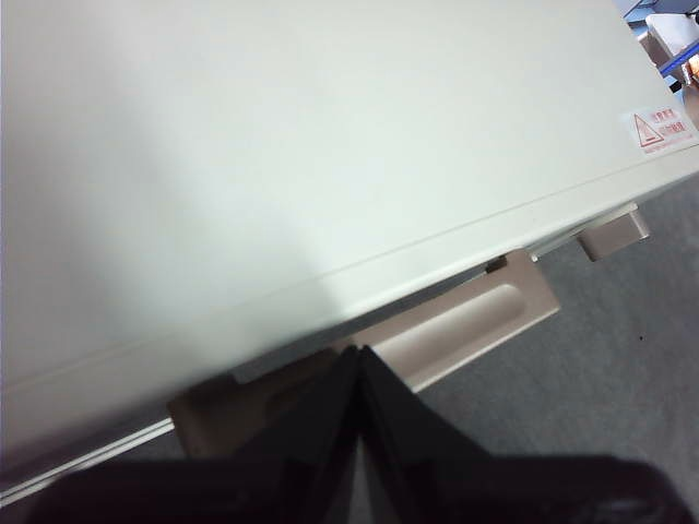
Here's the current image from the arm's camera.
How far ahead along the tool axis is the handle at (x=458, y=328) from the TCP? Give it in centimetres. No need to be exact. Approx. 5 centimetres.
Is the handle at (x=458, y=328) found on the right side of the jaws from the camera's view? yes
